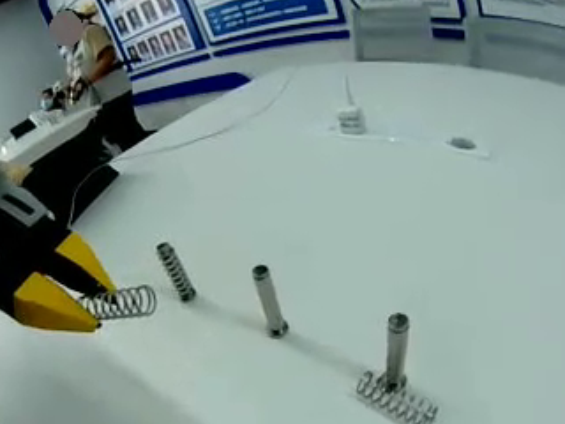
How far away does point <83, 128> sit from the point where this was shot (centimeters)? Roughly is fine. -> 194 cm
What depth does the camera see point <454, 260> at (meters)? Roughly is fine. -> 0.29 m
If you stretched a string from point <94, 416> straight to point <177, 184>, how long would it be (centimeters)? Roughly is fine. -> 38 cm
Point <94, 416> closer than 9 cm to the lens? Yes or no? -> no
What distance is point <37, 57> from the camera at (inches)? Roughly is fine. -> 144 in
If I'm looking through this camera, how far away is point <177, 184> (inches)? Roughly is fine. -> 22 in
